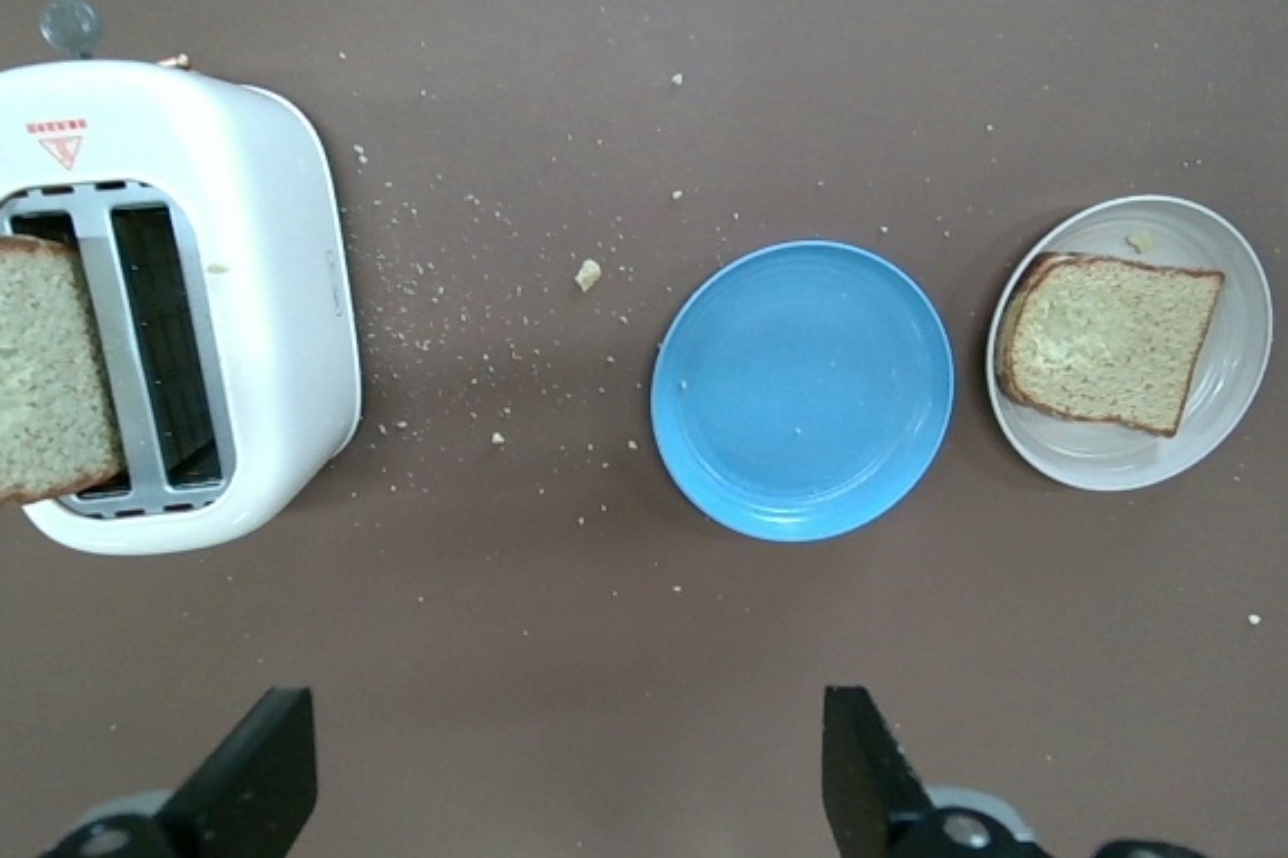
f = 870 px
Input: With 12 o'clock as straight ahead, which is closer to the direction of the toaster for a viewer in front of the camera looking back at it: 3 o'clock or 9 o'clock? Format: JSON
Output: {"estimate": "3 o'clock"}
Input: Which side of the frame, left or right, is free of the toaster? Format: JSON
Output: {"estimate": "right"}
